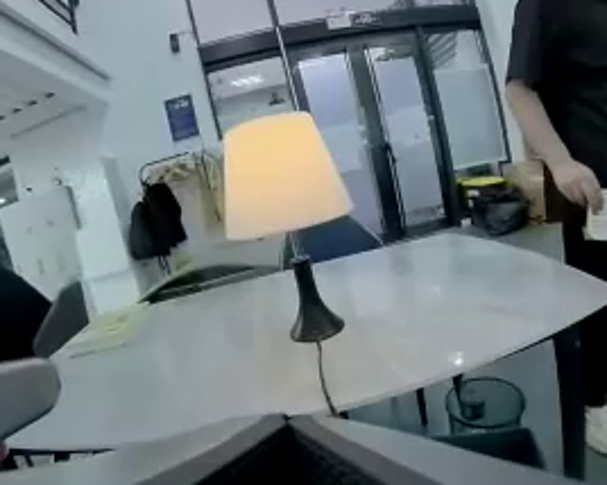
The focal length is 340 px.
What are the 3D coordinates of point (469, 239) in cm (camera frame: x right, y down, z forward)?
(47.7, -1.1, 93.7)

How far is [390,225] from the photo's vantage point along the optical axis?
13.347 ft

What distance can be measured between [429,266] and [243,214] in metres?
0.499

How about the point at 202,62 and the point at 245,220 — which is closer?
the point at 245,220

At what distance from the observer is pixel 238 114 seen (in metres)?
3.746

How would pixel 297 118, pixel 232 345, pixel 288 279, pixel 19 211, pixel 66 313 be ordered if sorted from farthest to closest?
pixel 19 211
pixel 66 313
pixel 288 279
pixel 232 345
pixel 297 118

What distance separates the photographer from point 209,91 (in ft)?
11.752

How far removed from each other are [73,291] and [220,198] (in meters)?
2.131

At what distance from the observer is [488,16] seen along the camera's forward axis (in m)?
3.519

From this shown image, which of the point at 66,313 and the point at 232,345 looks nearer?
the point at 232,345

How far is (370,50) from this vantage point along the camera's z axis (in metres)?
3.747

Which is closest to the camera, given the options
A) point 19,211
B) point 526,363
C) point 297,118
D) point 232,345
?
point 297,118

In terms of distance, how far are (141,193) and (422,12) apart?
3.934 meters

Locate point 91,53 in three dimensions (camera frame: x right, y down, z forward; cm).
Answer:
(-215.7, -198.2, 292.5)

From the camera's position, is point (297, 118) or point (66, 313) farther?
point (66, 313)

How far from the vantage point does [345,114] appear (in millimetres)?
3844

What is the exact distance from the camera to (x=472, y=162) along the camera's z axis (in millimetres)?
4044

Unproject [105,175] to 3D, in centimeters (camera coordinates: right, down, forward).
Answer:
(-199.8, -69.2, 312.7)

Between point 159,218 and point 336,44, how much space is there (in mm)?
2805

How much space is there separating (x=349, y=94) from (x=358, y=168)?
87.9cm

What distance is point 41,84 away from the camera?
246.2 centimetres

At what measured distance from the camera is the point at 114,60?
3.266 meters

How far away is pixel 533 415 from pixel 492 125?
3902mm
